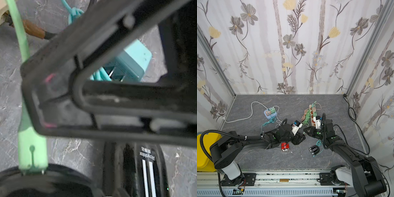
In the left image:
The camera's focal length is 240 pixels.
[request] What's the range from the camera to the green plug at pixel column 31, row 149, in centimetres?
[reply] 8.0 centimetres
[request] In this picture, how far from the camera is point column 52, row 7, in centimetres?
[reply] 25.3 centimetres
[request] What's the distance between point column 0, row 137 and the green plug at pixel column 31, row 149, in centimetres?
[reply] 11.2 centimetres
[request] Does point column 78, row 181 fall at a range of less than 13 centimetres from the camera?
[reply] yes
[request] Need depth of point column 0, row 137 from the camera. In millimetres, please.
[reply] 178 millimetres
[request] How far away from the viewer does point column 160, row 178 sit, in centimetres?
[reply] 21.4 centimetres
